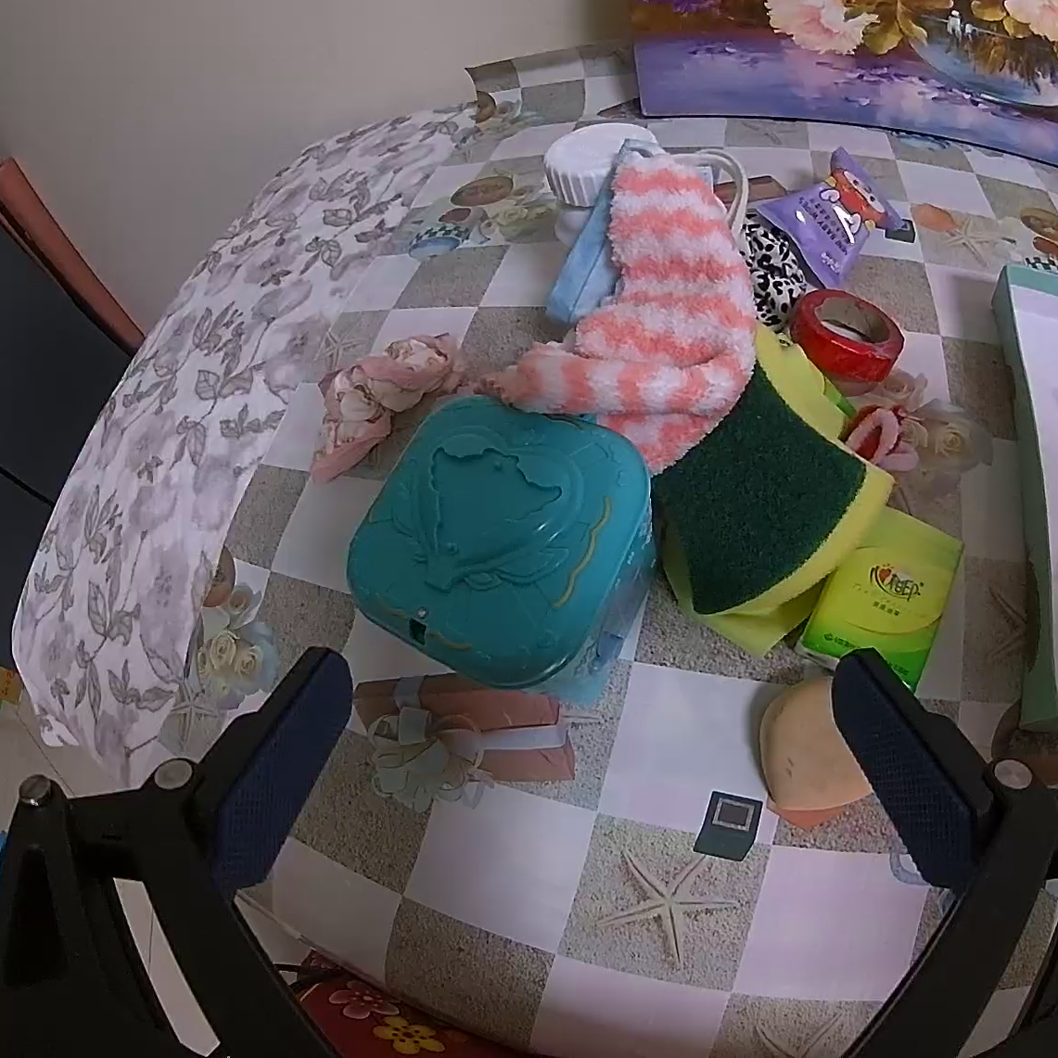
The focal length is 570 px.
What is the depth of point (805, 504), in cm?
16.5
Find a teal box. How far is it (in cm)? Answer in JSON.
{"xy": [500, 549], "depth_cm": 15.0}
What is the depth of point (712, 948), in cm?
15.4
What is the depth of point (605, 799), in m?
0.19
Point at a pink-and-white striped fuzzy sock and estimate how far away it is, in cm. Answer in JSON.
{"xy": [629, 369], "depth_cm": 16.2}
